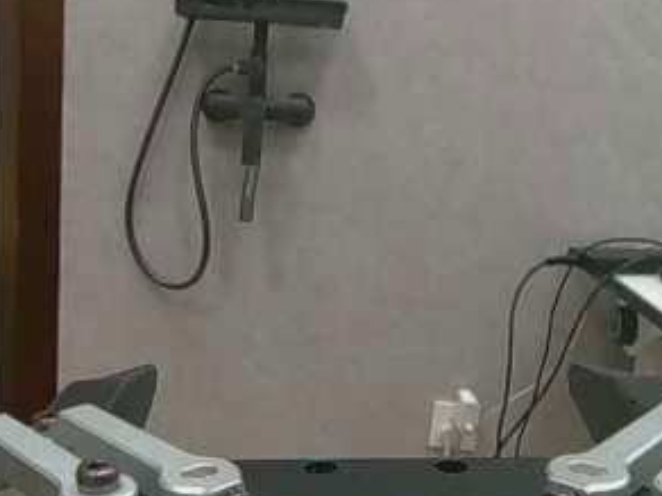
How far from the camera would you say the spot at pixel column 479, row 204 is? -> 156 centimeters.
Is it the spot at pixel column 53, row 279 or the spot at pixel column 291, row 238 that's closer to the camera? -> The spot at pixel column 53, row 279.
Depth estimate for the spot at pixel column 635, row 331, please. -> 135 centimeters.
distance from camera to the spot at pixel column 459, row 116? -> 153 centimeters.
